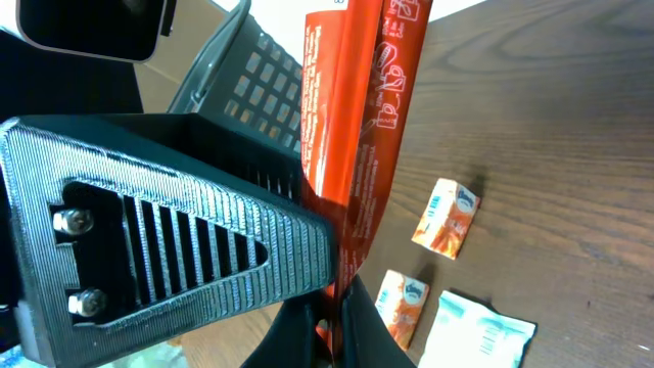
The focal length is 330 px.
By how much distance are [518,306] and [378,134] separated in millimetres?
297

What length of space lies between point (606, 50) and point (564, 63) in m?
0.04

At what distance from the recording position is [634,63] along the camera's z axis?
302 millimetres

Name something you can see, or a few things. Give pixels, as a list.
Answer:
- red film (357,122)

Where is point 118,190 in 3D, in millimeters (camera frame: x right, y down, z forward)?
(-46, 2, 74)

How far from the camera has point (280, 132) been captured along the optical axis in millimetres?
491

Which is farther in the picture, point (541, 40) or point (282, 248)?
point (541, 40)

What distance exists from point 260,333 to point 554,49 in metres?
0.60

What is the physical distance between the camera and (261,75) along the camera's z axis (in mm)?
452

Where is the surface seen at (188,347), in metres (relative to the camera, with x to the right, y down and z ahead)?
(-0.329, 0.400, 0.801)

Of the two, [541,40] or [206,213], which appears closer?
[206,213]

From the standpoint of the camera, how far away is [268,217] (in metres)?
0.07

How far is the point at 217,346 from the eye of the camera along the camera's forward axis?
2.264 ft

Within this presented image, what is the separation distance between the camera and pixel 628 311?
0.24 meters

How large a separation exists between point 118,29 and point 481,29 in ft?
1.64

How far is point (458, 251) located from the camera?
358 millimetres

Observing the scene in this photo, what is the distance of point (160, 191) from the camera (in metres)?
0.07

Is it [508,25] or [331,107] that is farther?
[508,25]
